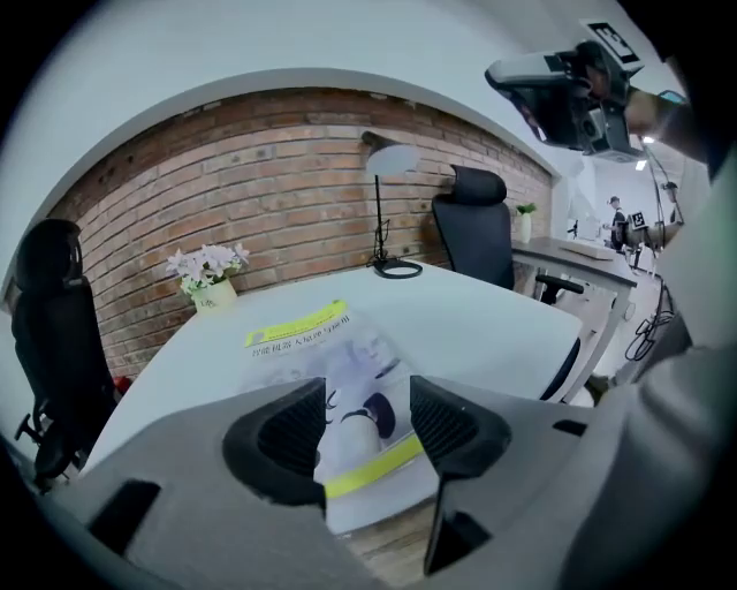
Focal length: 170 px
whats closer to the camera the spot at [448, 350] or the spot at [423, 275]
Answer in a sentence. The spot at [448, 350] is the nearer one.
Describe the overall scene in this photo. A fisheye view over dark gripper fingers shows a white table in front of a brick wall, with a magazine or book, a desk lamp and a pot of pale flowers on it. Black office chairs stand around the table, and another desk is off to the right. At the upper right, an arm extends near another gripper-like device with a black-and-white marker on it.
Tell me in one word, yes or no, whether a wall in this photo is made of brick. Yes
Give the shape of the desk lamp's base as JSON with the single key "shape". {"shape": "round"}
Depth check: which is nearer the camera, the spot at [272, 190] or the book at [312, 347]? Answer in a sentence. The closer one is the book at [312, 347].
